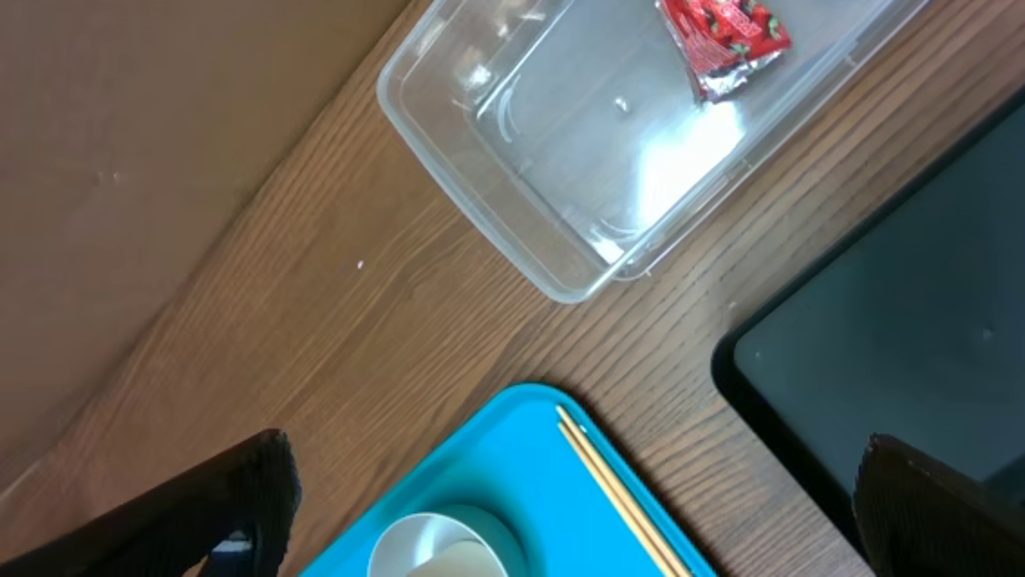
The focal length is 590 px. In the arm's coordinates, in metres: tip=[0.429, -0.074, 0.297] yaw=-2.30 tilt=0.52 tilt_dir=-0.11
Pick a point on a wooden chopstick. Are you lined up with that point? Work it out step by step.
Wooden chopstick: at (637, 520)
Where the gripper would land: (723, 295)
Gap right in the picture ≈ -0.055 m
Gap up in the picture ≈ -0.156 m
Picture right, in the arm's axes = (cos(yaw), sin(yaw)) = (cos(-2.30), sin(-2.30)) = (-0.666, -0.746)
Picture up, in the arm's axes = (-sin(yaw), cos(yaw)) = (0.746, -0.666)
Move = gap right * picture right + gap up * picture up = -0.055 * (-0.666, -0.746) + (-0.156) * (0.746, -0.666) = (-0.080, 0.145) m
Target = tip + move = (0.429, -0.074) + (-0.080, 0.145) = (0.349, 0.071) m
Length of the move = sqrt((-0.080)^2 + 0.145^2) = 0.166 m
Lined up (within 0.02 m)? 0.166 >= 0.02, so no
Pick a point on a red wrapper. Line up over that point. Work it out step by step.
Red wrapper: at (729, 33)
Where the gripper would land: (723, 295)
Gap right in the picture ≈ 0.006 m
Gap up in the picture ≈ 0.163 m
Picture right, in the arm's axes = (cos(yaw), sin(yaw)) = (cos(-2.30), sin(-2.30)) = (-0.666, -0.746)
Picture up, in the arm's axes = (-sin(yaw), cos(yaw)) = (0.746, -0.666)
Move = gap right * picture right + gap up * picture up = 0.006 * (-0.666, -0.746) + 0.163 * (0.746, -0.666) = (0.118, -0.113) m
Target = tip + move = (0.429, -0.074) + (0.118, -0.113) = (0.547, -0.187) m
Length of the move = sqrt(0.118^2 + (-0.113)^2) = 0.163 m
Lined up before moving (within 0.02 m)? 0.163 >= 0.02, so no
